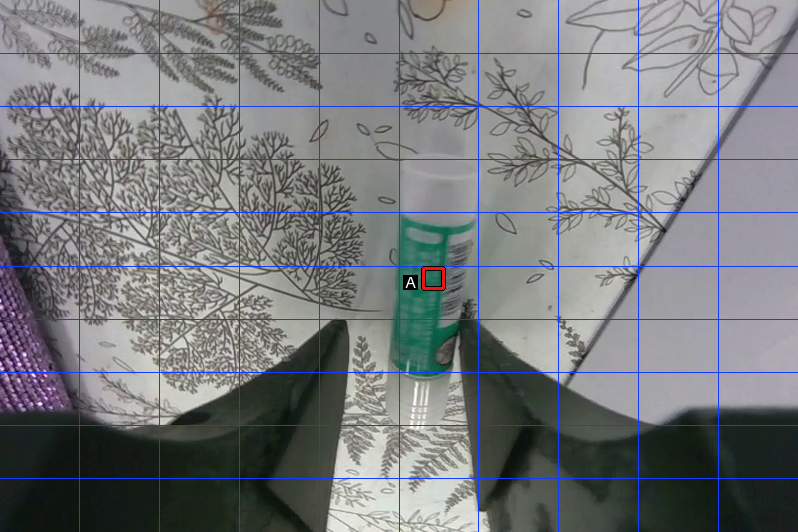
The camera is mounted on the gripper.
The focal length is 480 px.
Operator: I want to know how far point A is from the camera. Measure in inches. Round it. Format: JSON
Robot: {"answer_in": 5}
